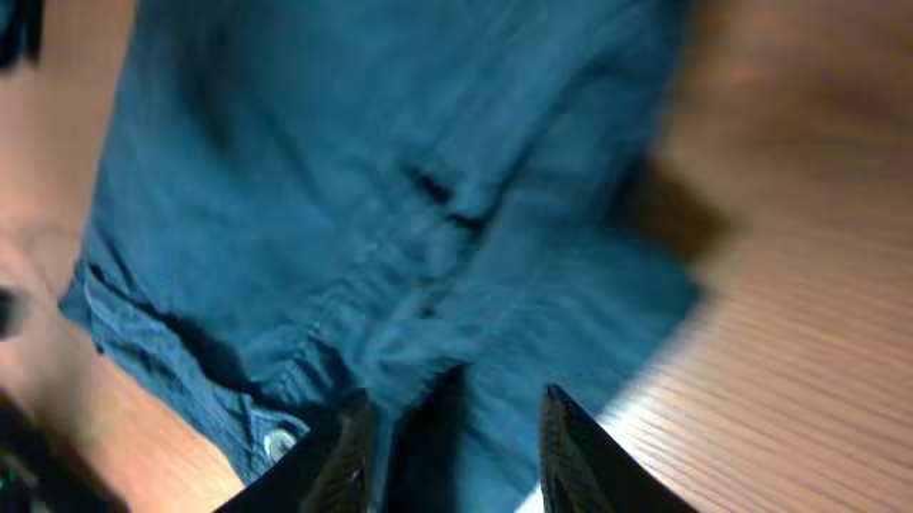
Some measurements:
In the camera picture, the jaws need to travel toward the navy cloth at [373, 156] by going up.
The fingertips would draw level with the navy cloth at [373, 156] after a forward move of 5 inches.
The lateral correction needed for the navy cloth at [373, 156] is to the left.
